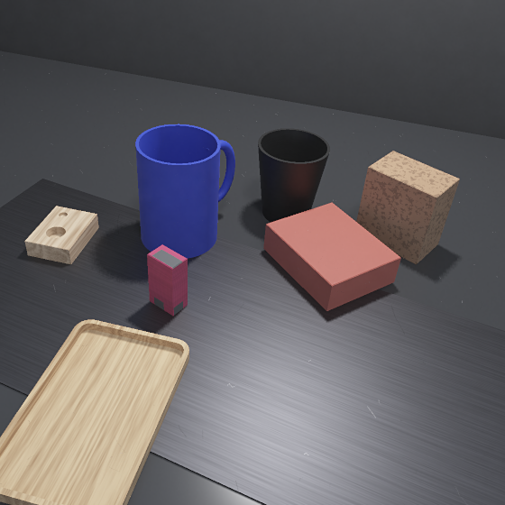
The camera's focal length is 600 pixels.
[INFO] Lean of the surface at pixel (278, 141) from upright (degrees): 8°
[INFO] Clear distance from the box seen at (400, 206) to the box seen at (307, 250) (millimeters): 21 millimetres
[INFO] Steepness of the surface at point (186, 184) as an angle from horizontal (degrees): 90°
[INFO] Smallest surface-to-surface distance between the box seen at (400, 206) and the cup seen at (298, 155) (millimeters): 45 millimetres
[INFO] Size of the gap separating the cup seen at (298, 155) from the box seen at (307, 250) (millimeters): 14 millimetres
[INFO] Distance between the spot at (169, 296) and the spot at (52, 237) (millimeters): 164 millimetres
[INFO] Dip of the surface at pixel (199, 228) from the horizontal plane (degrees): 90°
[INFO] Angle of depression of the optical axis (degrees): 38°
